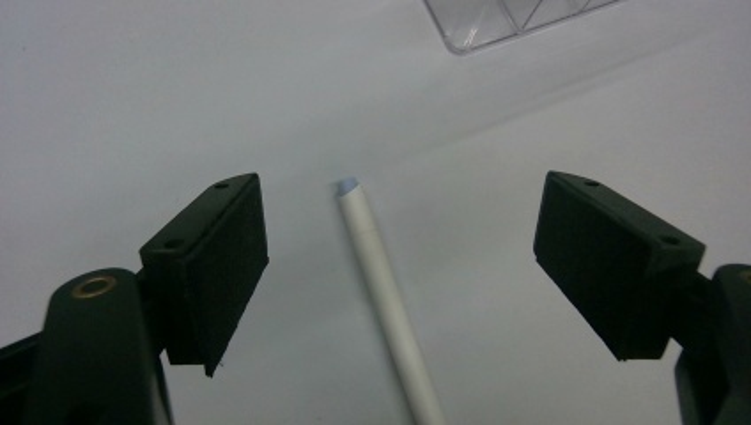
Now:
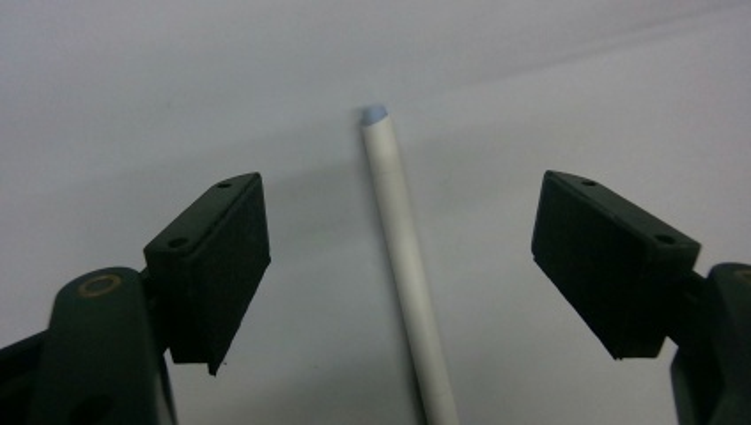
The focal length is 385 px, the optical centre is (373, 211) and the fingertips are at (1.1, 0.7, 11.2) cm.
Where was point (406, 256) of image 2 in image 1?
[389, 304]
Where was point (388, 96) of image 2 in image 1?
[359, 169]
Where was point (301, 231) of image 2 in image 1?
[292, 294]
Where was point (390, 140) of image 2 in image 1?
[363, 204]
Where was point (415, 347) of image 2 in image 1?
[409, 388]
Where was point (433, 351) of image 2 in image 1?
[421, 382]
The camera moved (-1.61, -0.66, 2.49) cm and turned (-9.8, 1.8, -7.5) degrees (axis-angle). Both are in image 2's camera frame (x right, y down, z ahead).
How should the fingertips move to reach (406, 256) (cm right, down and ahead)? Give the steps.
Match in image 1: (389, 304)
Lens distortion: small
Without the rotation = (389, 304) rotated by (9.8, -1.8, 7.5) degrees = (369, 237)
Disparity in x = 369 - 406 = -37 px
Pixels from centre = 369 - 373 = -4 px
Depth = (focal length * move right - pixels from centre * move ahead) / disparity = (385 * (-1.61) - (-4) * 2.49) / (-37) = (-619.85 - (-9.96)) / (-37) = -609.89 / (-37) = 16.5 cm
Right of the camera = (x - centre x) * depth / focal length = (406 - 373) * 16.5 / 385 = 1.4 cm
Down from the camera = (y - centre y) * depth / focal length = (256 - 211) * 16.5 / 385 = 1.9 cm
Offset = (right, down, depth) - fingertips = (1.4, 1.9, 16.5) - (1.1, 0.7, 11.2) = (0.3, 1.2, 5.3) cm
Between the fingers? no
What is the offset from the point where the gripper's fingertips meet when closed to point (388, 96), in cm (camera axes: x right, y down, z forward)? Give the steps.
Match in image 1: (359, 169)
Lens distortion: small
Without the rotation = (359, 169) rotated by (9.8, -1.8, 7.5) degrees = (356, 98)
Disparity in x = 356 - 388 = -32 px
Pixels from centre = 356 - 373 = -17 px
Depth = (focal length * move right - pixels from centre * move ahead) / disparity = (385 * (-1.61) - (-17) * 2.49) / (-32) = (-619.85 - (-42.33)) / (-32) = -577.52 / (-32) = 18.0 cm
Right of the camera = (x - centre x) * depth / focal length = (388 - 373) * 18.0 / 385 = 0.7 cm
Down from the camera = (y - centre y) * depth / focal length = (96 - 211) * 18.0 / 385 = -5.4 cm
Offset = (right, down, depth) - fingertips = (0.7, -5.4, 18.0) - (1.1, 0.7, 11.2) = (-0.4, -6.1, 6.8) cm
Between the fingers? no
